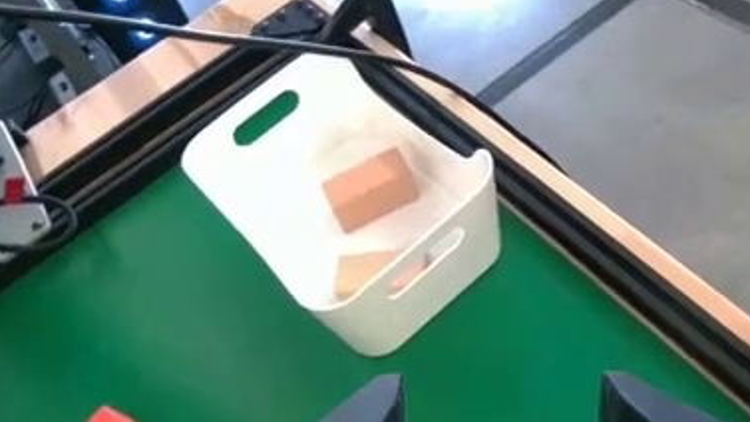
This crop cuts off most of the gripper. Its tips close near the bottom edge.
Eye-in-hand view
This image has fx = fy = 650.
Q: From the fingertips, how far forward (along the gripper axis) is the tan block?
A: Around 0.347 m.
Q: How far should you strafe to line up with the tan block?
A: 0.071 m left.
